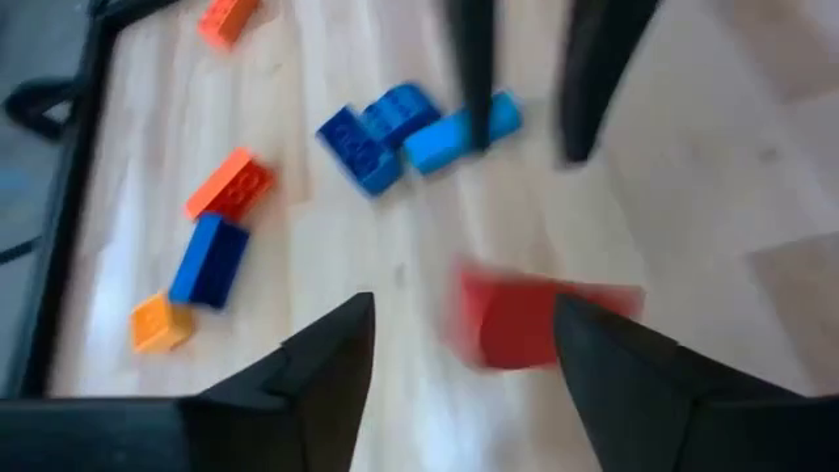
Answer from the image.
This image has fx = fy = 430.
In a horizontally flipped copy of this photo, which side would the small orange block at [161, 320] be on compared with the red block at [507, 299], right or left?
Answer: Right.
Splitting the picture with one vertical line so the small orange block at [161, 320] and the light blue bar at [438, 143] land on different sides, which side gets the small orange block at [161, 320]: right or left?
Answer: Left.
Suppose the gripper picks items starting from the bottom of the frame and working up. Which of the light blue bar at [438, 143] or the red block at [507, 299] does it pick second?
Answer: The light blue bar.
